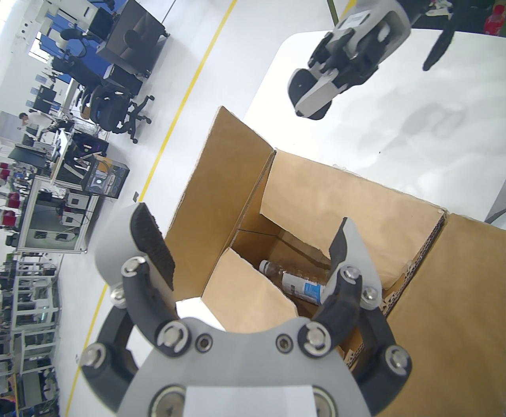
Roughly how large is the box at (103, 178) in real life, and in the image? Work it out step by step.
Physical span ~ 51.2 cm
Opposite edges: (98, 195), (111, 159)
Span in pixels = sqrt((111 - 98)**2 + (195 - 159)**2) = 38 px
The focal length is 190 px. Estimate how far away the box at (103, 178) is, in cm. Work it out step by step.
Distance = focal length * physical span / span in pixels = 190 * 51.2 / 38 = 256.0 cm
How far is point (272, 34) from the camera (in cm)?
147.5
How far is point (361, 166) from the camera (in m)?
0.38
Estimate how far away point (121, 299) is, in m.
0.07
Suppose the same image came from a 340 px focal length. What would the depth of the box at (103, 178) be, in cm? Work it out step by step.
Distance = focal length * physical span / span in pixels = 340 * 51.2 / 38 = 458.1 cm
